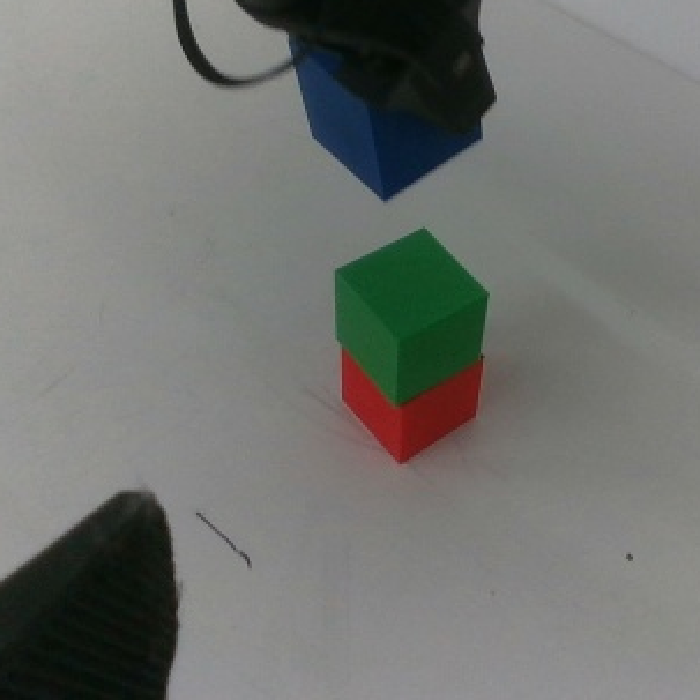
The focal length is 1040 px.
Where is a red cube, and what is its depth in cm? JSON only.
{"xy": [407, 407], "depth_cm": 48.4}
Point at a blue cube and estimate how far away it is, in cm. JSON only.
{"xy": [375, 125], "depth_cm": 36.0}
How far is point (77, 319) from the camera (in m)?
0.561
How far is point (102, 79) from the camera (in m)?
0.698
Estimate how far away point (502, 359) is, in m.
0.565
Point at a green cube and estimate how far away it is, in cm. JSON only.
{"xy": [412, 303], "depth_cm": 45.4}
